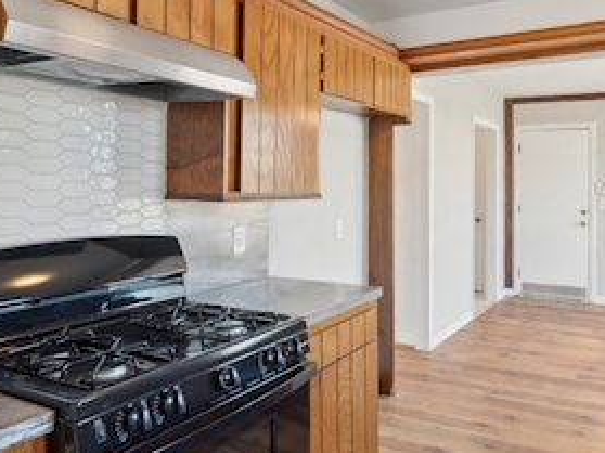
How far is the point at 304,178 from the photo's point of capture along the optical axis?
234cm

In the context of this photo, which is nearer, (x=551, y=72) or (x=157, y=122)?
(x=157, y=122)

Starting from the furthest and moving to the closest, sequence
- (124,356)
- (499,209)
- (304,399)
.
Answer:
(499,209)
(304,399)
(124,356)

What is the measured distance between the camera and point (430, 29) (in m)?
3.18

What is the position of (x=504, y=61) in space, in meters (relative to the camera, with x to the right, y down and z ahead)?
(1.23, -1.00, 2.93)

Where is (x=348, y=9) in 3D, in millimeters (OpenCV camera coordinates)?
(324, -1354, 3234)

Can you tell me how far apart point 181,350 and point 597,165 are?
17.7 ft

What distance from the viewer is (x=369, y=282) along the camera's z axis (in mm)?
3509

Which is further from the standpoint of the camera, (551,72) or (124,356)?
(551,72)

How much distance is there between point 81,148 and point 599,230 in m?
5.34

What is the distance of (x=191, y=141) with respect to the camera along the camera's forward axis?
212 centimetres

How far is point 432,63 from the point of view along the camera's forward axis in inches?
122

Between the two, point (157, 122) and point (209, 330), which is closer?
point (209, 330)

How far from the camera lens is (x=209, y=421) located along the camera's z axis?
1410mm

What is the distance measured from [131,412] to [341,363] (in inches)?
36.2

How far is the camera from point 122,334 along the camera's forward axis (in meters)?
1.71

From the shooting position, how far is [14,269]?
173 cm

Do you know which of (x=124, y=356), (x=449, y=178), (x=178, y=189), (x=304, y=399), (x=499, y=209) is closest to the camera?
(x=124, y=356)

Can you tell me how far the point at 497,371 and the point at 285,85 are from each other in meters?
2.63

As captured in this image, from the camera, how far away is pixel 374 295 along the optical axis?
2.18 metres

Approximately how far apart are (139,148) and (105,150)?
137mm

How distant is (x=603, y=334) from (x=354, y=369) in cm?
334

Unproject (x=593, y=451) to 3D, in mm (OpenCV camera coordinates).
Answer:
(1502, 1162, 2424)
